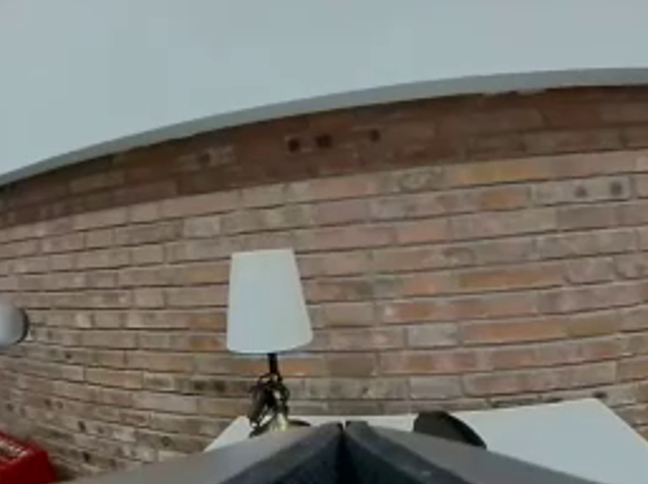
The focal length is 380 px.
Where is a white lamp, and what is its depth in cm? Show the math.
Location: (268, 321)
Edges: (228, 341), (308, 341)
Apparent size = 308 - 228 = 80 px
Actual size ≈ 14.0 cm
Distance from the camera = focal length * actual size / apparent size = 380 * 14.0 / 80 = 66.5 cm
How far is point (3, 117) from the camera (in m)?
0.936
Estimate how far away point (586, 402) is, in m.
0.715
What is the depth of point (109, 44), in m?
0.848
